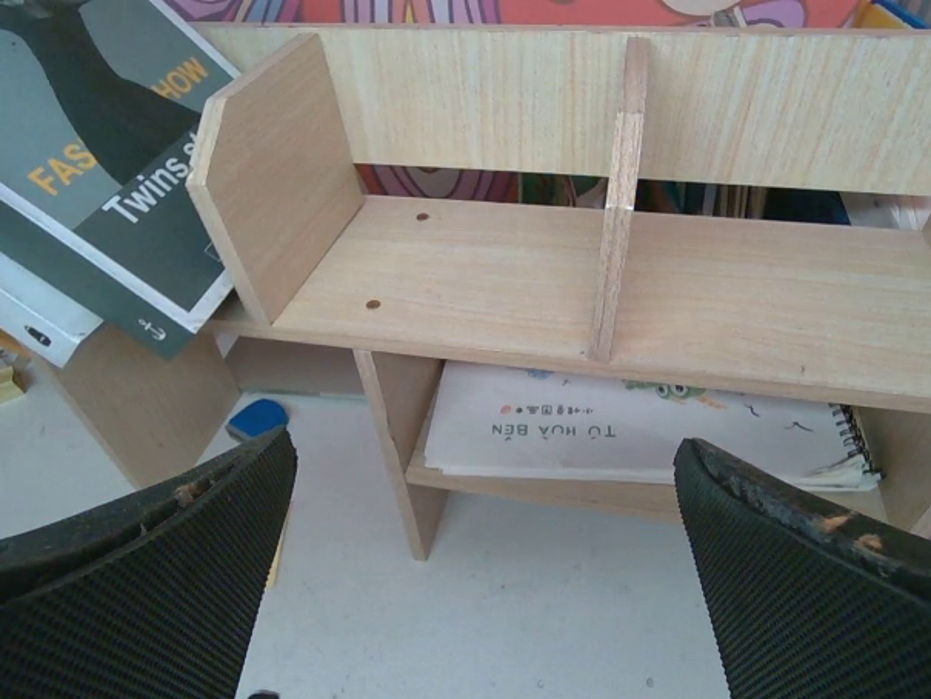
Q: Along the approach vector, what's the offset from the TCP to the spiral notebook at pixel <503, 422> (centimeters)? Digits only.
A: 16.6
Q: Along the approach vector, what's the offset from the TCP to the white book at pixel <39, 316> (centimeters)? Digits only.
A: 12.5
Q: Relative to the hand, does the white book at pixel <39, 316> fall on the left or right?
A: left
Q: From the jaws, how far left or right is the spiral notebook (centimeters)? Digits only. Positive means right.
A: +0.9
